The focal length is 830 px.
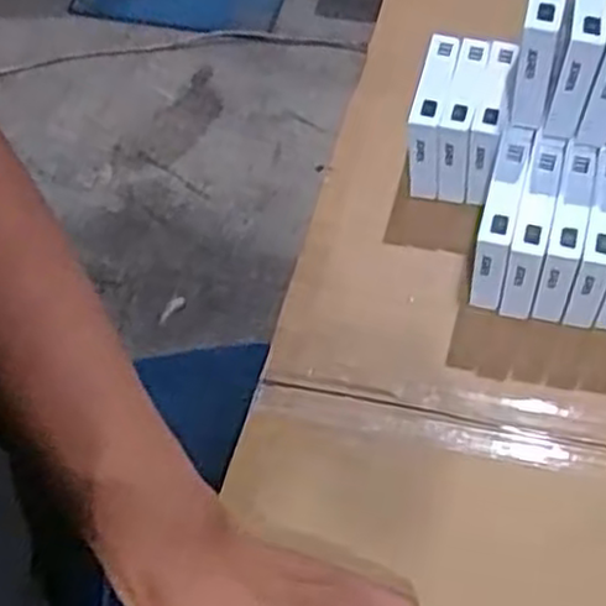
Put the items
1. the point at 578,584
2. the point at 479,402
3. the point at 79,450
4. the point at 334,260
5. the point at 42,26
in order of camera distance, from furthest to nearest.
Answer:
the point at 42,26, the point at 334,260, the point at 479,402, the point at 578,584, the point at 79,450

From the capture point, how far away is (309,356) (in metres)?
0.56

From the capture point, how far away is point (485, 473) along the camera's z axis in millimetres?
518

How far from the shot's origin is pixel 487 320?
561 mm

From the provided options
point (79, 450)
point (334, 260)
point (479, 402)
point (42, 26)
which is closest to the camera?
point (79, 450)

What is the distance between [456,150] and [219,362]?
231 millimetres

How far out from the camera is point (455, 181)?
1.900 ft

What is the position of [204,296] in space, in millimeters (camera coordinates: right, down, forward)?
(-163, -15, 1464)

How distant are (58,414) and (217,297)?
3.470 ft

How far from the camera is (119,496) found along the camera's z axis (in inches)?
16.03

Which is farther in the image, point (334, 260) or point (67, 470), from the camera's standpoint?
point (334, 260)

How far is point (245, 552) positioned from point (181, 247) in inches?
44.54

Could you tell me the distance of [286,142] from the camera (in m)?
1.65

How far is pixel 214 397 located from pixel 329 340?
86 mm

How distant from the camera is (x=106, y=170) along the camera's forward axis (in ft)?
5.20

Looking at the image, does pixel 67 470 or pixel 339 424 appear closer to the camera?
pixel 67 470

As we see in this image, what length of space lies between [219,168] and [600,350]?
1173 millimetres

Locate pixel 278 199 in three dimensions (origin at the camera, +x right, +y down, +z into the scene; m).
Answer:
(-0.043, -0.195, 1.574)

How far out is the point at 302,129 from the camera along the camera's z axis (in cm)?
165.5

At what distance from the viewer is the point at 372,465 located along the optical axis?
53.1 cm

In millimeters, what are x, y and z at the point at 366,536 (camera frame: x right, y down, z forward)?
(40, 139, 515)

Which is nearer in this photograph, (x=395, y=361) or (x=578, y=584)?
(x=578, y=584)

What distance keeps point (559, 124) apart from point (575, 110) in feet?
0.06
